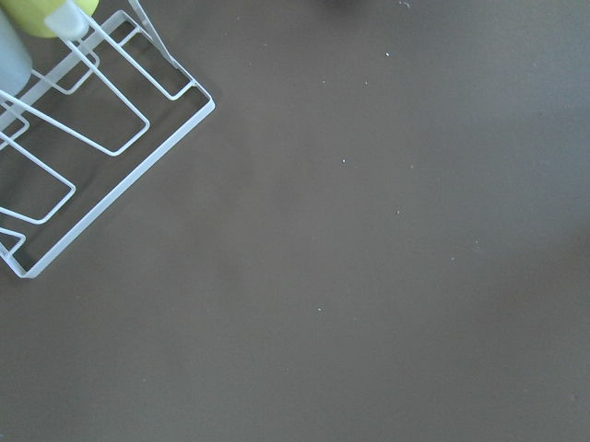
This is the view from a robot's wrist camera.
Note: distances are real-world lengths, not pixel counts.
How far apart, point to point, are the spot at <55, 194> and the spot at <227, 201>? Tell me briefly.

My estimate is 0.157 metres.

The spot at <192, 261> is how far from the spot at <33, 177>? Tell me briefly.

Best guess: 0.170 metres.

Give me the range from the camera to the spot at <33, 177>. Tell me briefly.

Somewhere near 0.393 metres.

